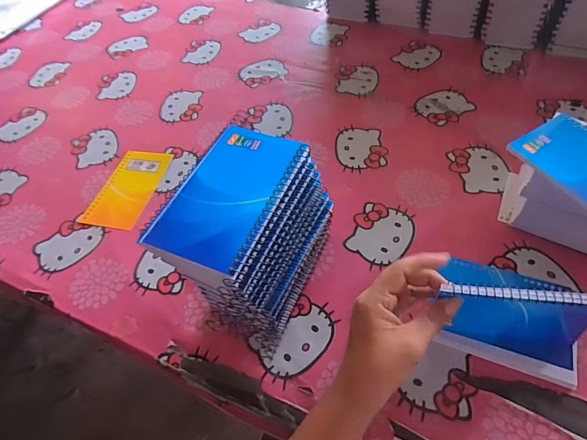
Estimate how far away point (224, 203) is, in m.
0.300
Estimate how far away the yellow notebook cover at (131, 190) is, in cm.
52.4
